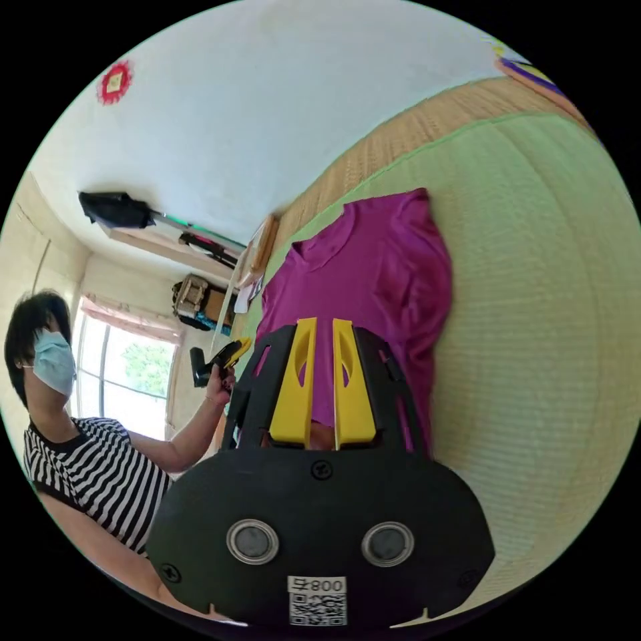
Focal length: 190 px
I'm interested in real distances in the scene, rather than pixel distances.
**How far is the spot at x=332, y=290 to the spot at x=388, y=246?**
I get 116mm.

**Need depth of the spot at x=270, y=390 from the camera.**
Roughly 72mm.

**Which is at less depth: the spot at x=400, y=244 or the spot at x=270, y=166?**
The spot at x=400, y=244, by the look of it.

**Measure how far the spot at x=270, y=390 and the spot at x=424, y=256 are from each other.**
Estimated: 189mm.

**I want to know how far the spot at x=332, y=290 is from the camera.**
301mm from the camera.

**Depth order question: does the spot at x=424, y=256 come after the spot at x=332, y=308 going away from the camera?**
no

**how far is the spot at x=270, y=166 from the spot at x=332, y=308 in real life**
Straight line: 619mm.

